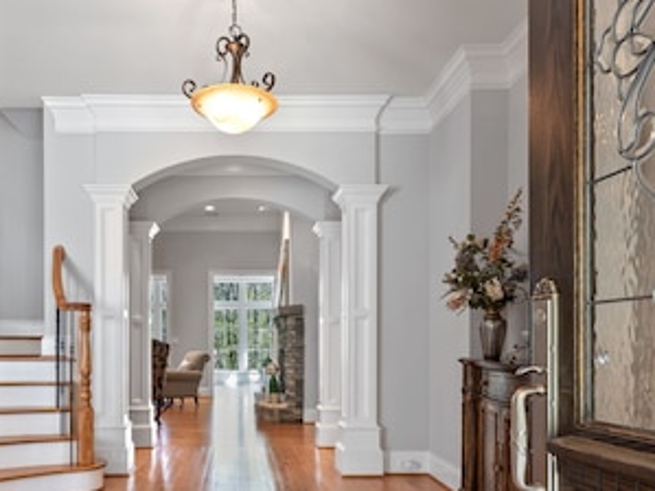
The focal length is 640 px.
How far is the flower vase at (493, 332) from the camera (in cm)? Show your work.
Edges: (493, 309), (493, 362)
True size: about 27.7 cm
Apparent size = 362 - 309 = 53 px
Depth = focal length * true size / apparent size = 640 * 27.7 / 53 = 334.5 cm
